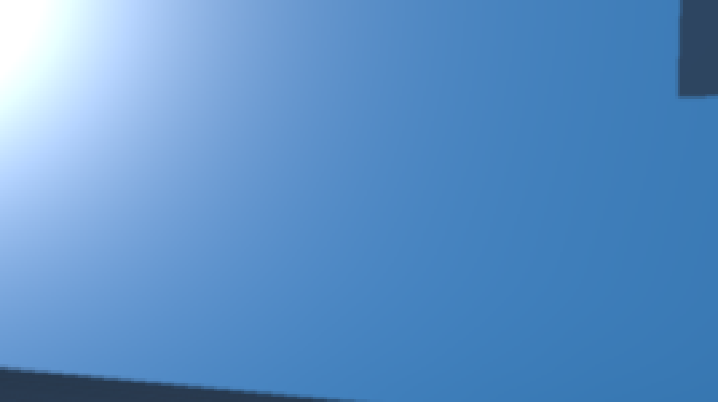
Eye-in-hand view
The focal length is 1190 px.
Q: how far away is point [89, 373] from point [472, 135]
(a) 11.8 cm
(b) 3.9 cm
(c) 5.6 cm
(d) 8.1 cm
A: a
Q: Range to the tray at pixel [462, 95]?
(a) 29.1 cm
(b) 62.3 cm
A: a
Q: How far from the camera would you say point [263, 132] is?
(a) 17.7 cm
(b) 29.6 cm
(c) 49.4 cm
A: b
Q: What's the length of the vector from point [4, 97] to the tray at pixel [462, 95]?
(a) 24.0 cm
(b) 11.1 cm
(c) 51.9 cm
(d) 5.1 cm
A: b
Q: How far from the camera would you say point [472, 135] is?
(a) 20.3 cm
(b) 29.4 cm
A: b
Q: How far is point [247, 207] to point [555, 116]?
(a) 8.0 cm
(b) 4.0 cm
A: a
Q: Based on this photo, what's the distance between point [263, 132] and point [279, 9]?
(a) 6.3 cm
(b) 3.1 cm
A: b
